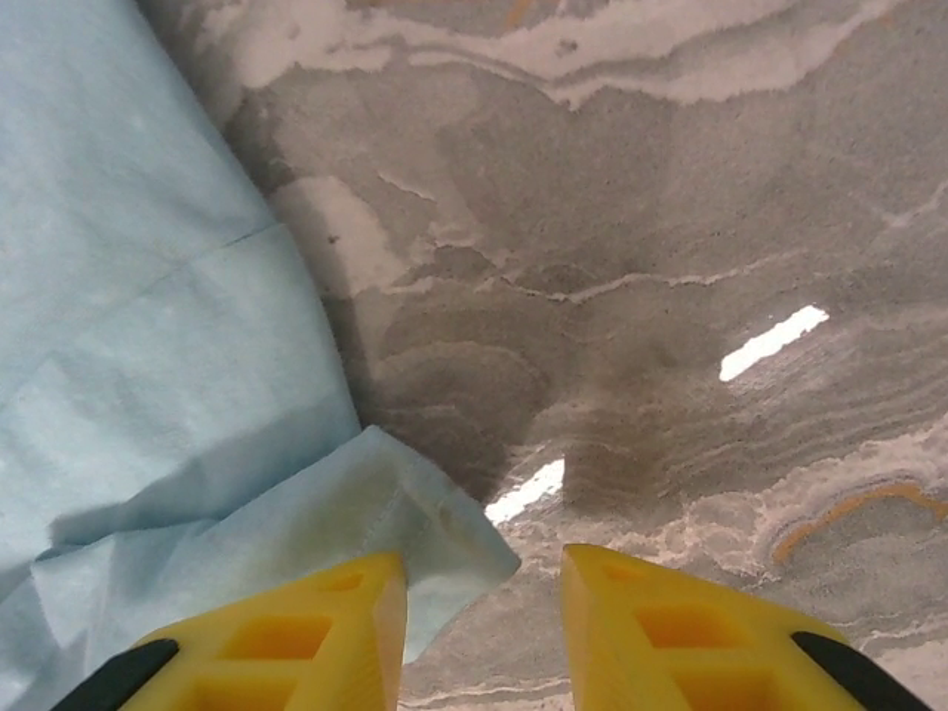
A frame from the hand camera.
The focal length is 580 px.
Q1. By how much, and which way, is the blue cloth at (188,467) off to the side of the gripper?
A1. It's 0.054 m left.

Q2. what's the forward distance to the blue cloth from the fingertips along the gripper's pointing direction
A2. Something like 0.018 m.

